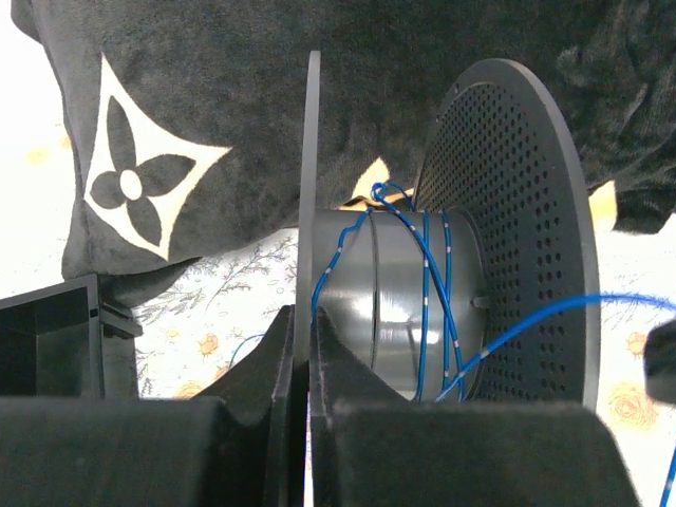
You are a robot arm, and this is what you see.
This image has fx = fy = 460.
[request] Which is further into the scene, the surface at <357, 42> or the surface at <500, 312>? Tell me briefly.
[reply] I'd go with the surface at <357, 42>.
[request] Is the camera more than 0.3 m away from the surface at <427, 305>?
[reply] No
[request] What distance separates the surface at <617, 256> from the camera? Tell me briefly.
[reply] It's roughly 0.426 m from the lens.
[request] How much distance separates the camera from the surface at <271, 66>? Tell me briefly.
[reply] 0.298 m.
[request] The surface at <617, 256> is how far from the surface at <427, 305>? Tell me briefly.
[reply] Somewhere around 0.348 m.
